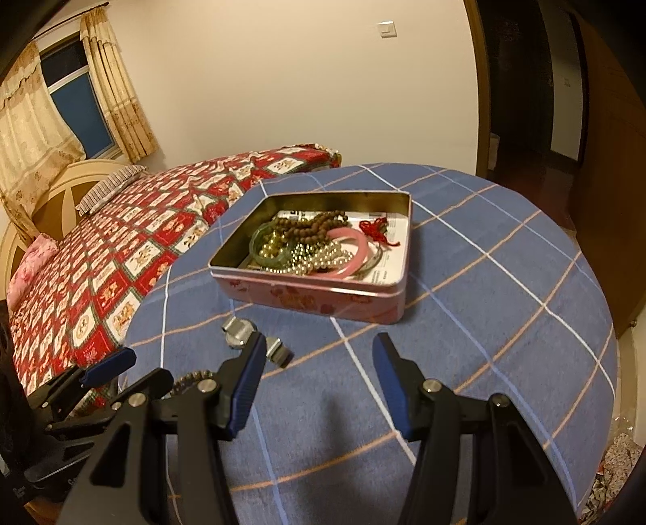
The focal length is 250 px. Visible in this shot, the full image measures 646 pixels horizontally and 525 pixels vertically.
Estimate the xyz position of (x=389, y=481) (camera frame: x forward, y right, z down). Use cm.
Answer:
(11.1, 4.7, 13.1)

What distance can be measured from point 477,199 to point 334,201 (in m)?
0.21

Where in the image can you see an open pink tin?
(315,291)

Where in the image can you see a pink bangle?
(363,250)

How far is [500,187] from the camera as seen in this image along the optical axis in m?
0.30

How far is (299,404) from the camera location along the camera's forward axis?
17.2 centimetres

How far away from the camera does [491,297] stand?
19.1 centimetres

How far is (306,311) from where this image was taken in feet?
0.76

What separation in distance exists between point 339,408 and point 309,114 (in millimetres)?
1641

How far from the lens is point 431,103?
96.8 cm

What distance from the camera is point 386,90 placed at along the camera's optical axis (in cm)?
103.1

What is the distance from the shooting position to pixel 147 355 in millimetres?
220

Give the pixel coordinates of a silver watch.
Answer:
(242, 332)

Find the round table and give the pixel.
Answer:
[504,282]

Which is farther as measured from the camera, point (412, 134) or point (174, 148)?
point (174, 148)

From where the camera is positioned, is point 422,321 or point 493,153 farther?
point 493,153

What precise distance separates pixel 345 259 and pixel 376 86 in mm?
1322

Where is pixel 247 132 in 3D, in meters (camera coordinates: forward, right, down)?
(1.653, -0.533, -1.119)

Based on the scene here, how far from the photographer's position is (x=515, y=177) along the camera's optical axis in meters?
1.46

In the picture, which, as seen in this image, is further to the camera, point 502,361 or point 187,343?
point 187,343

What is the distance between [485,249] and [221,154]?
2.29 m
